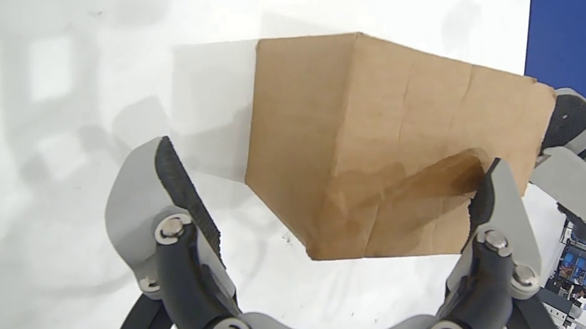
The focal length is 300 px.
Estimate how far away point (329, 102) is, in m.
0.101
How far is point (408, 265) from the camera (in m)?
0.339
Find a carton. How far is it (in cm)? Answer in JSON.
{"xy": [384, 162], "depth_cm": 10.7}
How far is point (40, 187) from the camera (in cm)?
10.9
